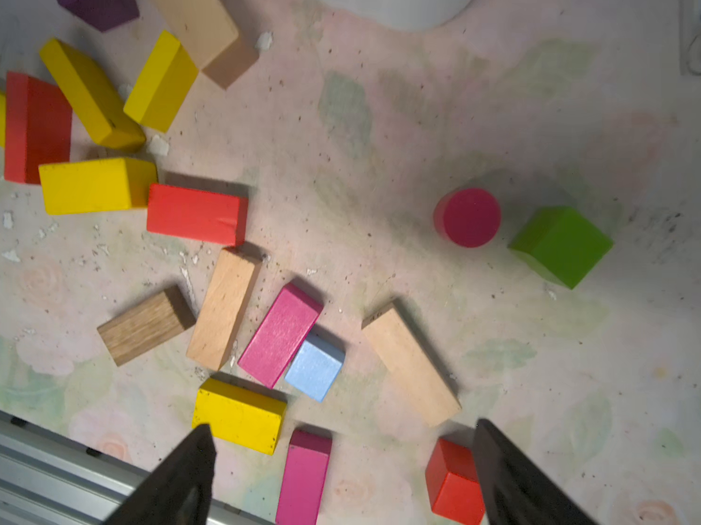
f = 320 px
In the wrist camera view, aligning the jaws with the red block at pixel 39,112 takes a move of 18.3 centimetres left and 7.4 centimetres up.
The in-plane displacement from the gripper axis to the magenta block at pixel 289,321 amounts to 3.1 centimetres left and 3.7 centimetres down.
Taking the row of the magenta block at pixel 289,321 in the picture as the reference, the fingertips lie below it.
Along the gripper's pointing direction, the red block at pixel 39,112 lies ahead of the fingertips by 14.5 centimetres.
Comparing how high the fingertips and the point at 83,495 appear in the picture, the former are higher.
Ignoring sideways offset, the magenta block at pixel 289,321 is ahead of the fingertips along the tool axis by 9.8 centimetres.
